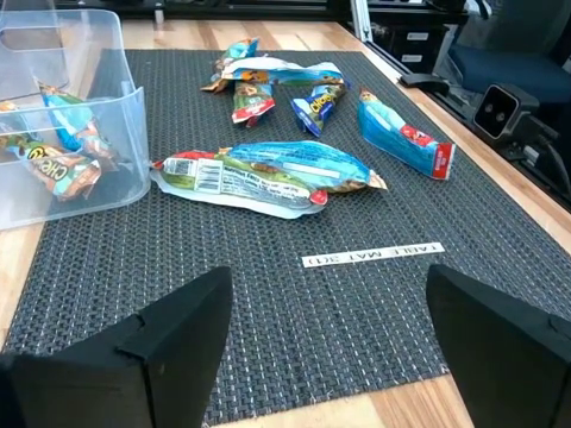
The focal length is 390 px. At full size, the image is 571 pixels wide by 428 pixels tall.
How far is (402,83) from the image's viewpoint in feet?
1.651

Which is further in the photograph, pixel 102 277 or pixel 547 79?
pixel 547 79

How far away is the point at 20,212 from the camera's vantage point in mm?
252

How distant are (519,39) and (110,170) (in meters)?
2.327

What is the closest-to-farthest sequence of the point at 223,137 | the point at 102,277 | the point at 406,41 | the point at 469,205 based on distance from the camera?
the point at 102,277 → the point at 469,205 → the point at 223,137 → the point at 406,41

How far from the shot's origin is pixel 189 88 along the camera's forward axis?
436mm

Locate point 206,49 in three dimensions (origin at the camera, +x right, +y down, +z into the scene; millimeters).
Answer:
(-110, -230, 541)

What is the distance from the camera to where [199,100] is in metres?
0.414

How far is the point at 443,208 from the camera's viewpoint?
1.008ft

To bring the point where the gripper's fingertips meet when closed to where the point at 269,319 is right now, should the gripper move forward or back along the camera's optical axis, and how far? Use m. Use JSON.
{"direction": "forward", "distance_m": 0.109}

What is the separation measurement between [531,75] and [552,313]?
1.927m

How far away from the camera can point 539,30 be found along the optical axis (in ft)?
6.305

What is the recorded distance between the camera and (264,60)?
0.419 m

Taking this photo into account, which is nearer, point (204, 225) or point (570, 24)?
point (204, 225)

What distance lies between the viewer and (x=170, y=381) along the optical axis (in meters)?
0.068

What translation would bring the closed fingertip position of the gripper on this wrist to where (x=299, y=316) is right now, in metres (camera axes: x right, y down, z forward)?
(-0.006, 0.039, 0.111)

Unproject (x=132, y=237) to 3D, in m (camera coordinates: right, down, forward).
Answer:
(-0.101, 0.015, 0.257)

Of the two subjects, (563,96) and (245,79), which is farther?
(563,96)

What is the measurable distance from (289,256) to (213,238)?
5.3 cm

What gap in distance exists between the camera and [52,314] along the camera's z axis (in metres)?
0.210

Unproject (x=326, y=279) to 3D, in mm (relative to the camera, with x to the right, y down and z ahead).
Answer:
(26, 42, 242)

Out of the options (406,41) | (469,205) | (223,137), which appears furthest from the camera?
(406,41)

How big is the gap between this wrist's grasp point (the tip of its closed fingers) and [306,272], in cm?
13.8

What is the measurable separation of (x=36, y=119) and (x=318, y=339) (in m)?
0.196

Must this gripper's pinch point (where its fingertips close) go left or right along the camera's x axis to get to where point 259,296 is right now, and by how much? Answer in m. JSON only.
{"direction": "left", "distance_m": 0.029}

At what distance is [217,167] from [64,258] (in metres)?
0.114

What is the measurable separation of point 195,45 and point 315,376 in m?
0.500
